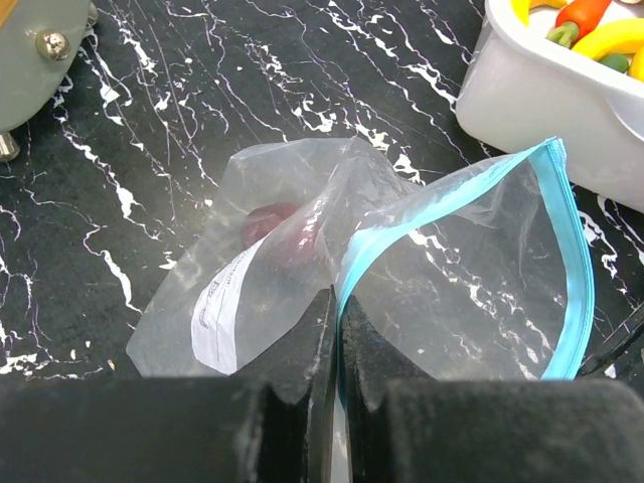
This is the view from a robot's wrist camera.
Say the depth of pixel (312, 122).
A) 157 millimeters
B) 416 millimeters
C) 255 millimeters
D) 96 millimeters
B) 416 millimeters
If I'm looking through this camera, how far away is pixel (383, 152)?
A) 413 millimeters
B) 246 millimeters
A) 413 millimeters
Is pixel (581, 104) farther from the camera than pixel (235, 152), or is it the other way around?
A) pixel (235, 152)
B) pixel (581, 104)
A) pixel (235, 152)
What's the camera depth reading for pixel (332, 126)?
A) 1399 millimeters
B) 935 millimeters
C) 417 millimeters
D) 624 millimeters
C) 417 millimeters
